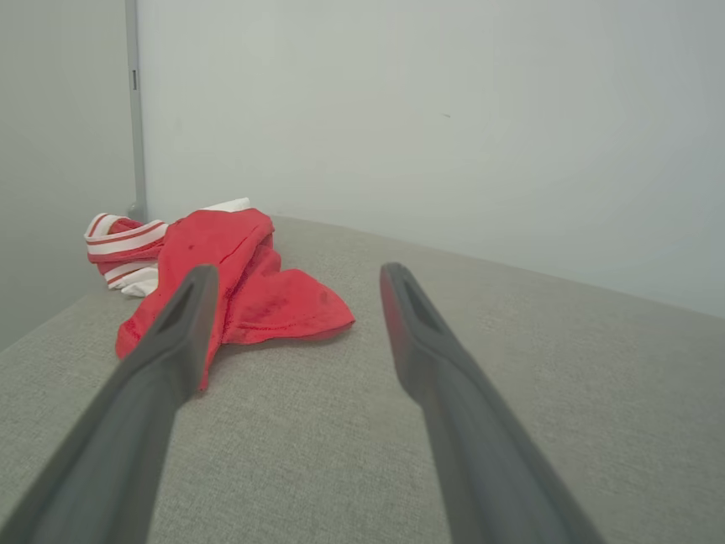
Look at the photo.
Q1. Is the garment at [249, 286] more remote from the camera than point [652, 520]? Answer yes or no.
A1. yes

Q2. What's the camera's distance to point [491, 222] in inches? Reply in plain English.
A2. Point [491, 222] has a depth from the camera of 28 inches.

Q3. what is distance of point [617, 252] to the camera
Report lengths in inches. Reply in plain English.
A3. In this image, the depth of point [617, 252] is roughly 27 inches.

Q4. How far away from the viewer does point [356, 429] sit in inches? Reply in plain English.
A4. Point [356, 429] lies at roughly 11 inches from the camera.

